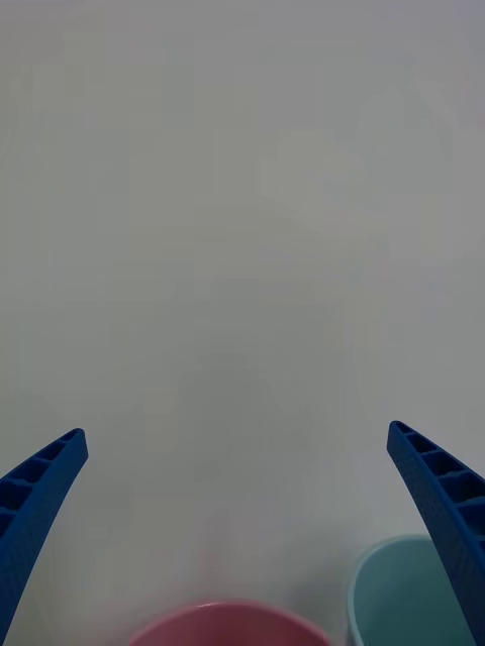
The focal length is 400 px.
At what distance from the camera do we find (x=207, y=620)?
242mm

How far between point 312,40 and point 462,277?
25.5cm

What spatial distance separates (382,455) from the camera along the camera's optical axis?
0.34 meters

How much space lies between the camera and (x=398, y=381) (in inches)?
13.68

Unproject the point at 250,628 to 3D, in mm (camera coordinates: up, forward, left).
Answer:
(-187, 243, -6)

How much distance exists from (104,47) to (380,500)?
0.44 m

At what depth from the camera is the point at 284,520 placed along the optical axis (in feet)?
1.03

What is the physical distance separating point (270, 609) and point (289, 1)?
1.585 ft

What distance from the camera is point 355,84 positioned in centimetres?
35.8

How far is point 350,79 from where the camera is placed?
35.7 cm

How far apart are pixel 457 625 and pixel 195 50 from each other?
0.50 metres

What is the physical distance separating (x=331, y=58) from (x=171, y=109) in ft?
0.52

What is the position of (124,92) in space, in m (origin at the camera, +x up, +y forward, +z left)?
(0.186, 0.314, 0.093)

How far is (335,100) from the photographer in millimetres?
352

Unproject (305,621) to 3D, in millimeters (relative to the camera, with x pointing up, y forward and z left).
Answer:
(-182, 241, -40)

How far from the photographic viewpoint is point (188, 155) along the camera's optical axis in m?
0.32

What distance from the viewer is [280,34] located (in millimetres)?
350

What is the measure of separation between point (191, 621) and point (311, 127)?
1.244 feet
